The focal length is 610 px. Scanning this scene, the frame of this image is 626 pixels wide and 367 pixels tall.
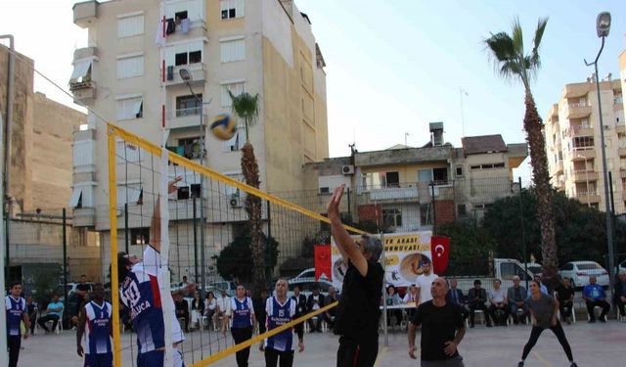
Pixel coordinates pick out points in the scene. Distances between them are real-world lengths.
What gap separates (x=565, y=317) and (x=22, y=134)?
122 feet

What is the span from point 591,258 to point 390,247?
19.6m

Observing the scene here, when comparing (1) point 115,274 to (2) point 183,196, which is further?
(2) point 183,196

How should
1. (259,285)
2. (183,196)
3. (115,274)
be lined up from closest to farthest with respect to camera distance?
(115,274) → (259,285) → (183,196)

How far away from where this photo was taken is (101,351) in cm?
717

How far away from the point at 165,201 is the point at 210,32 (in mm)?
30464

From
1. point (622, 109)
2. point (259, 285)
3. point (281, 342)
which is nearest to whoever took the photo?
point (281, 342)

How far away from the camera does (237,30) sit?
32938 mm

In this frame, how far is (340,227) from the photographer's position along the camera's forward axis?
13.9 ft

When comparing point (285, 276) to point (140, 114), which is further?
point (140, 114)

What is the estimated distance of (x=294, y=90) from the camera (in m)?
38.3

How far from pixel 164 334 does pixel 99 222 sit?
99.2 feet

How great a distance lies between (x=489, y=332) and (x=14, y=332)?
10.5 m

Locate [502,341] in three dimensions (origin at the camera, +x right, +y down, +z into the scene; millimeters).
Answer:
(4054, 3373, 13031)

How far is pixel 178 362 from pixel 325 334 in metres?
10.9

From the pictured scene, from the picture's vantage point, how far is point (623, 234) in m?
28.0

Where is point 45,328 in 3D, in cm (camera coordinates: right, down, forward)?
(-809, 438, 1841)

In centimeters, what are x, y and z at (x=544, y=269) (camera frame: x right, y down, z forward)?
(648, 241, 1703)

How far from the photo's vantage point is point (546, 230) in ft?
57.8

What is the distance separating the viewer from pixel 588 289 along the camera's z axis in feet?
52.9

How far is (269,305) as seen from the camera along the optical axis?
789 centimetres

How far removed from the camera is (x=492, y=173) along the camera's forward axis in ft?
112

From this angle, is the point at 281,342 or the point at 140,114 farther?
the point at 140,114
